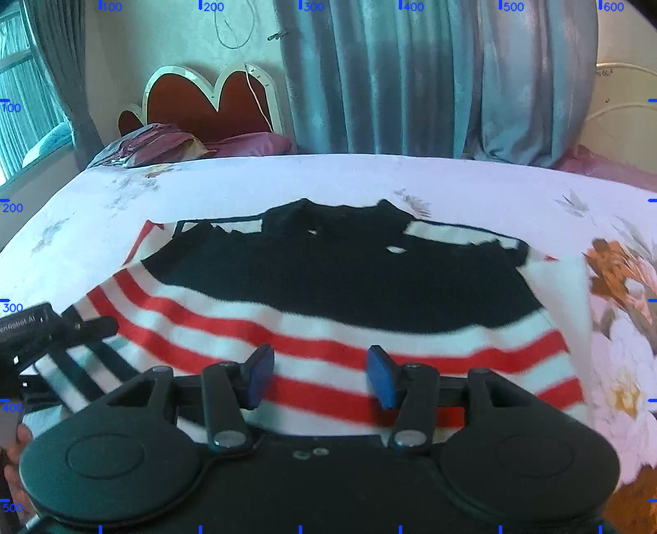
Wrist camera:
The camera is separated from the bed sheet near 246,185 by 16.1 in.
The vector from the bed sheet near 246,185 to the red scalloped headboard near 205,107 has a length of 55.1 in.
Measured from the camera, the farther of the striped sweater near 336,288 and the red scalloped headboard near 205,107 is the red scalloped headboard.
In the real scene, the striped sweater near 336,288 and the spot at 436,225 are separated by 4.8 in, point to point.
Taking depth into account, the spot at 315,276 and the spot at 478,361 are 5.4 in apart.
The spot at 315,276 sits 9.5 in from the camera.
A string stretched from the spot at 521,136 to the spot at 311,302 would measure 47.7 in.
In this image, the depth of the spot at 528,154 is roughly 37.3 in.
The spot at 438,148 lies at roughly 47.6 in from the camera.
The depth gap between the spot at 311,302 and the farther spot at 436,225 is 2.0 in.
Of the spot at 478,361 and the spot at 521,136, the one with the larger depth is the spot at 521,136.
